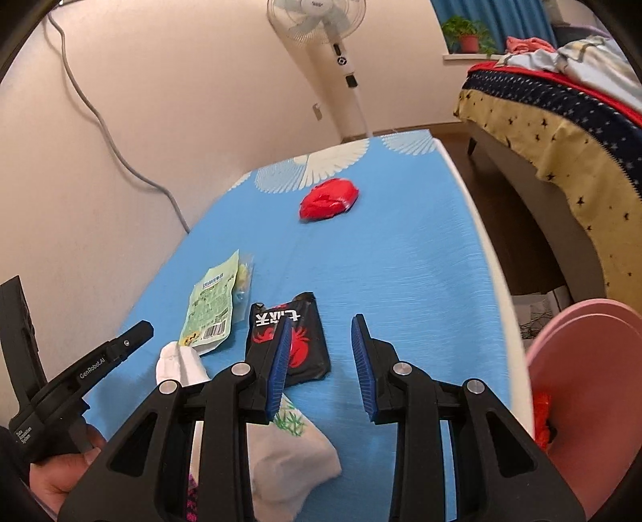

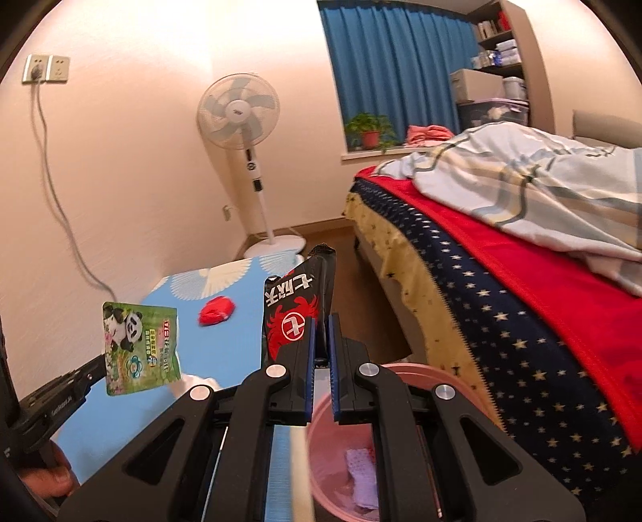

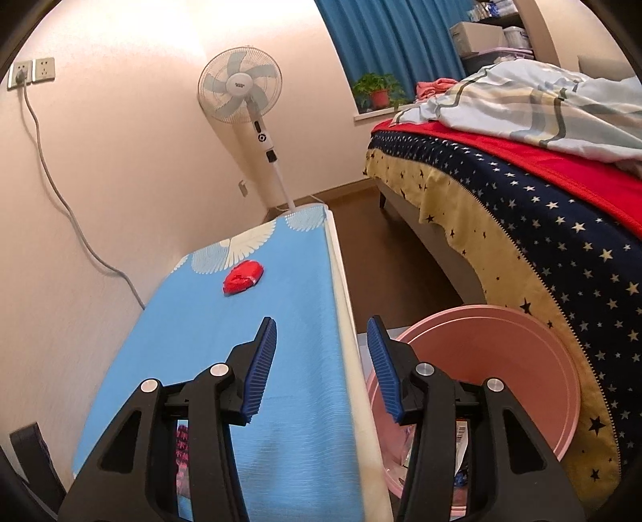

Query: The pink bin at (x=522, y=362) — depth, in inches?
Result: 9.0 in
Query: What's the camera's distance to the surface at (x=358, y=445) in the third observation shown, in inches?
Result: 6.1 in
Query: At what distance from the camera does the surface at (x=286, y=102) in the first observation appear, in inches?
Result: 32.1 in
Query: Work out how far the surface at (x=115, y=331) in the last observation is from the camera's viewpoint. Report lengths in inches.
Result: 14.7 in
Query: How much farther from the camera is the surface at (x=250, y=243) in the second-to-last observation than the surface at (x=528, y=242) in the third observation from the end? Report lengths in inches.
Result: 43.7 in
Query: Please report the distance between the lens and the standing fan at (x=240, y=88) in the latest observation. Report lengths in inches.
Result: 36.6 in
